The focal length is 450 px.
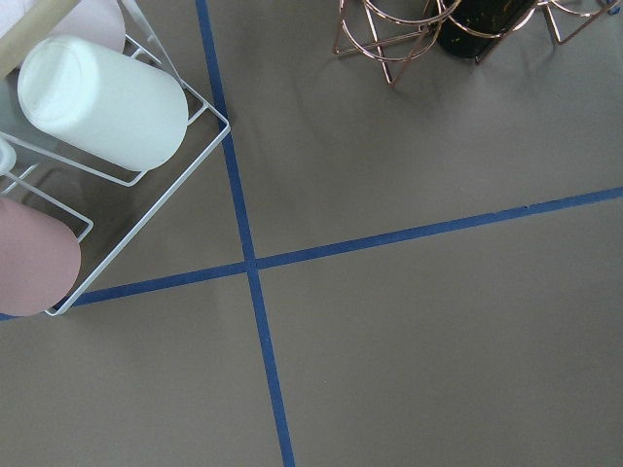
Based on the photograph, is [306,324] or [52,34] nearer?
[52,34]

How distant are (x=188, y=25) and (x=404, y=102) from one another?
21.5 centimetres

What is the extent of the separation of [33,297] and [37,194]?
5.01 inches

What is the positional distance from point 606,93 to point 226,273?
40.7 cm

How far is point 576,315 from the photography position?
425mm

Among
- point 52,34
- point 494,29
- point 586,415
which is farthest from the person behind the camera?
point 586,415

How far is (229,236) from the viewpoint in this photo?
412 mm

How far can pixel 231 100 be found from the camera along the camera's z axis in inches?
16.54

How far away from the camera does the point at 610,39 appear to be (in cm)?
44.5

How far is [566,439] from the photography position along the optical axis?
1.369ft

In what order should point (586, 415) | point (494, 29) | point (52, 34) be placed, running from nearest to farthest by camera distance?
point (52, 34), point (494, 29), point (586, 415)

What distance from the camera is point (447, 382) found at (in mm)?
414

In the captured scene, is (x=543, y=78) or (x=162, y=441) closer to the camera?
(x=162, y=441)

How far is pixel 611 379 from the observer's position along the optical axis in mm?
423

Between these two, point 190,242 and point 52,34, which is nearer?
point 52,34

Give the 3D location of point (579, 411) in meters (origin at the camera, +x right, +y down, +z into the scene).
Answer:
(0.249, 0.163, 0.420)

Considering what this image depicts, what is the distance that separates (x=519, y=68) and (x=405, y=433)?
36.2 centimetres

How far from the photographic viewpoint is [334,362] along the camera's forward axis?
16.13 inches

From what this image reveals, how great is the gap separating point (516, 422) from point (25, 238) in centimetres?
42.8

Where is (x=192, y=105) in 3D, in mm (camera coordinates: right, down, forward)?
(-110, -120, 416)

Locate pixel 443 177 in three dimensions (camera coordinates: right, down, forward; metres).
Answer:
(0.124, -0.055, 0.427)

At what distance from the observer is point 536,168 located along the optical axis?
1.420ft

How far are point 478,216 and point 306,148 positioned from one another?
0.174m
